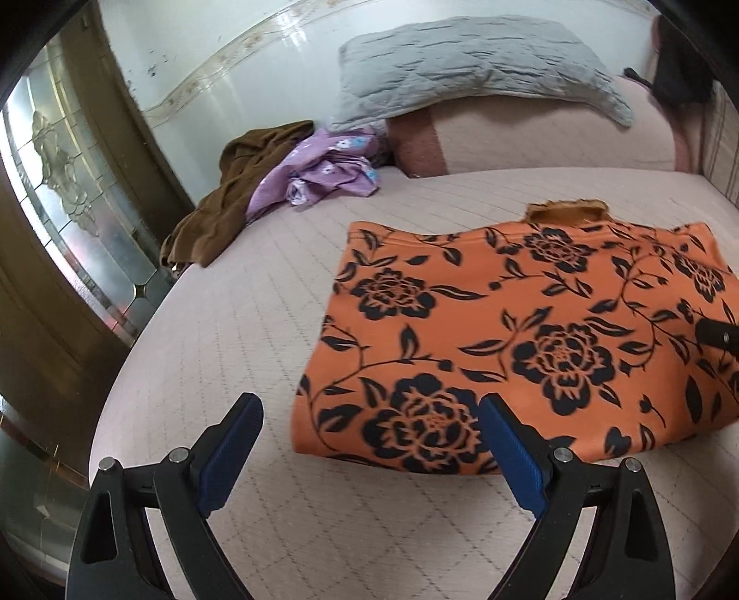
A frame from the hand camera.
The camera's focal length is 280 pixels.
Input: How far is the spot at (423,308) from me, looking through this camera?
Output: 0.227 meters
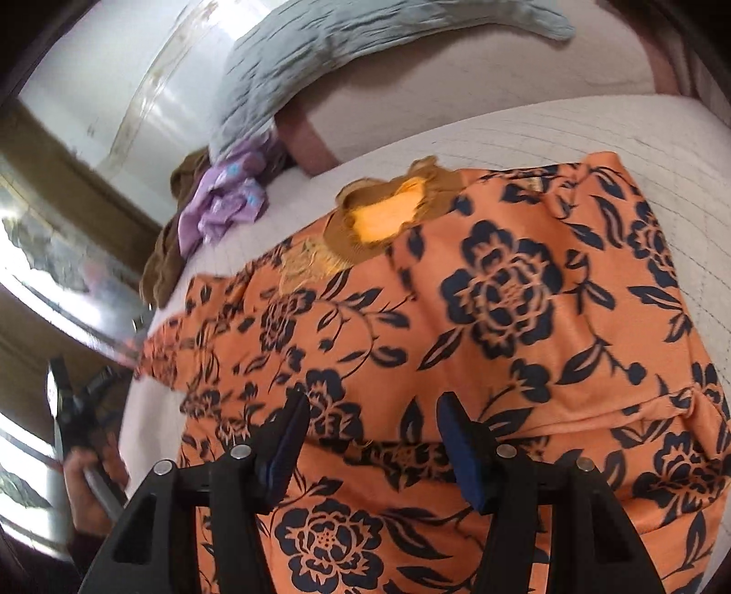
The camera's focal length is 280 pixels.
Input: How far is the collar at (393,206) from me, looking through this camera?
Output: 0.249 meters
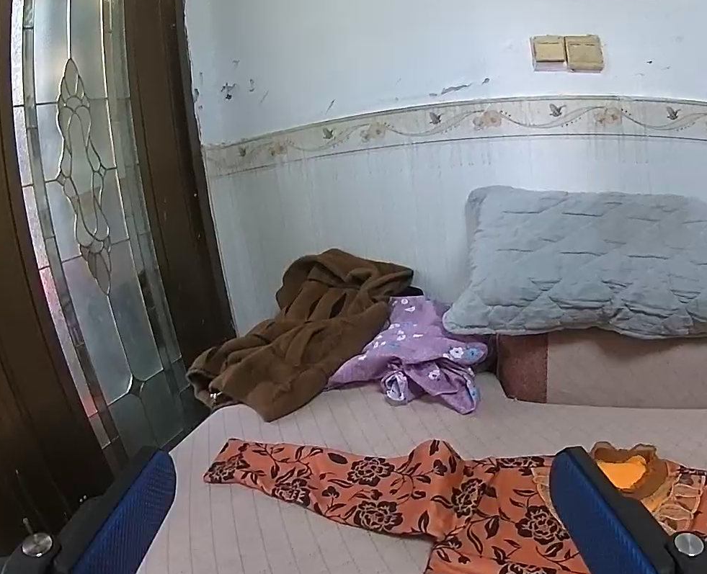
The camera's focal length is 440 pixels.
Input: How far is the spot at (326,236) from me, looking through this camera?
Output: 1.258 meters
